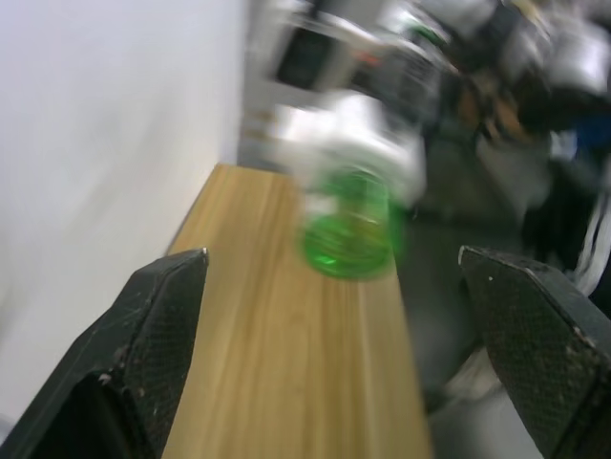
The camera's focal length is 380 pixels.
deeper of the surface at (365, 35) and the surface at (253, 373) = surface at (253, 373)
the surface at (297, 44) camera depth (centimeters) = 23.1
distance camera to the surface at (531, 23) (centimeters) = 31.0
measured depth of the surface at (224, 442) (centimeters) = 29.4
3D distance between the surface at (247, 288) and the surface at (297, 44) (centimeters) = 26.1
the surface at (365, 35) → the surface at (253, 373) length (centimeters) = 28.6
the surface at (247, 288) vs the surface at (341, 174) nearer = surface at (341, 174)
